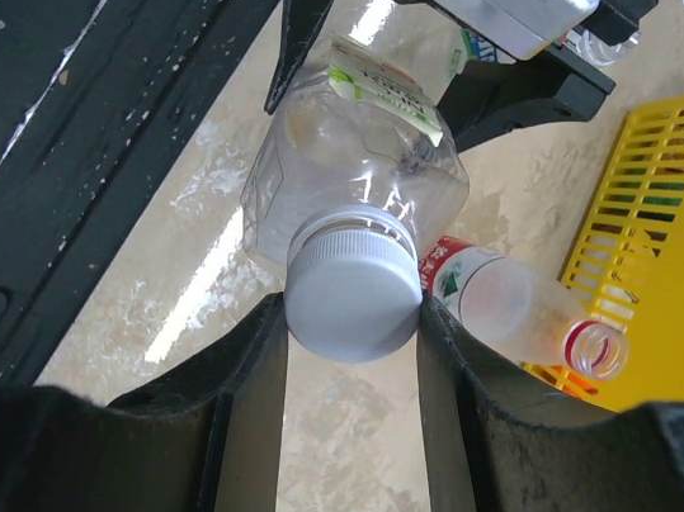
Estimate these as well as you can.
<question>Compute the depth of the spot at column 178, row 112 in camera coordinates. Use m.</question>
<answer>0.378</answer>
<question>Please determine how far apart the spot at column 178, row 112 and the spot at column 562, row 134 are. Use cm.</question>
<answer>37.0</answer>
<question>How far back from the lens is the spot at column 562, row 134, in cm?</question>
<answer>49.8</answer>
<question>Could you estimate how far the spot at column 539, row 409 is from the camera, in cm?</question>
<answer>7.0</answer>
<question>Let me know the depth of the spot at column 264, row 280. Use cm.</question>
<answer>43.0</answer>
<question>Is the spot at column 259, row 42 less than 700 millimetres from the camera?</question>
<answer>yes</answer>
